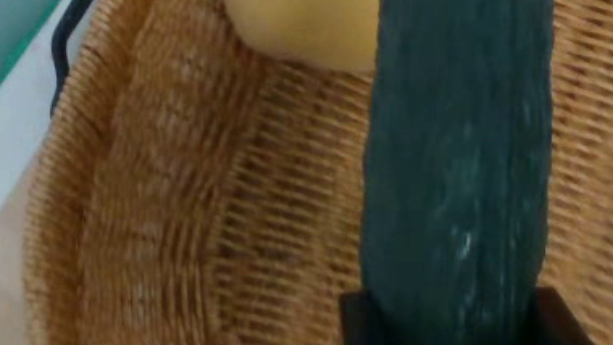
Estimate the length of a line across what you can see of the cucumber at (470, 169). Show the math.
Actual span ~ 3.5 cm
Edge pixels: (364, 164), (548, 173)
Apparent span = sqrt((548 - 364)**2 + (173 - 164)**2) = 184 px
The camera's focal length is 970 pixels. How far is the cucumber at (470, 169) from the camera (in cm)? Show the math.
Distance = focal length * actual span / apparent span = 970 * 3.5 / 184 = 18.5 cm
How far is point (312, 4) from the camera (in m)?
0.324
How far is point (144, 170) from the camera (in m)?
0.361
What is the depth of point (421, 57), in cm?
17.8
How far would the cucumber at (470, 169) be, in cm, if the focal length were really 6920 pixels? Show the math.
Distance = focal length * actual span / apparent span = 6920 * 3.5 / 184 = 131.6 cm
